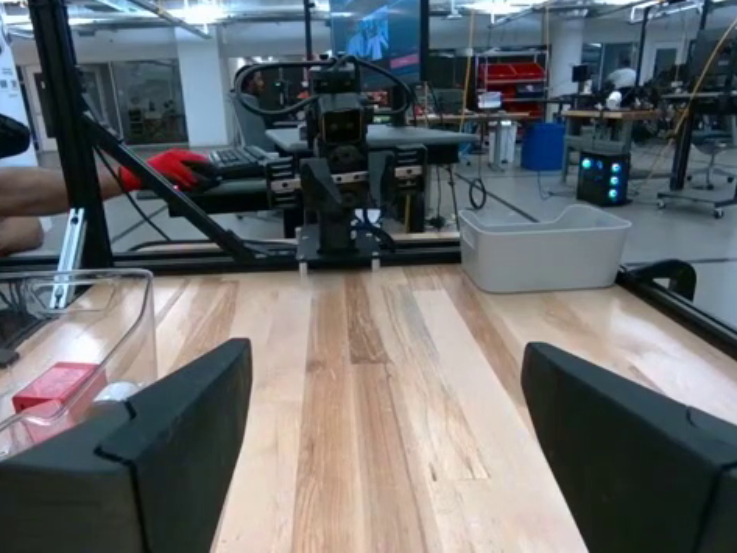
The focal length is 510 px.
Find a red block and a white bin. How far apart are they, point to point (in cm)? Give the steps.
Red block: at (58, 382), depth ≈ 41.0 cm
White bin: at (561, 254), depth ≈ 62.8 cm
Gap in the image plane ≈ 51.8 cm
Depth gap = 62.8 − 41.0 = 21.8 cm
Straight-line distance = √(gap in the image plane² + depth gap²) = √(51.8² + 21.8²) = 56.2 cm
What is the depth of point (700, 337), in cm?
51.4
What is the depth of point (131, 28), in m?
4.218
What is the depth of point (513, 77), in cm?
475.2
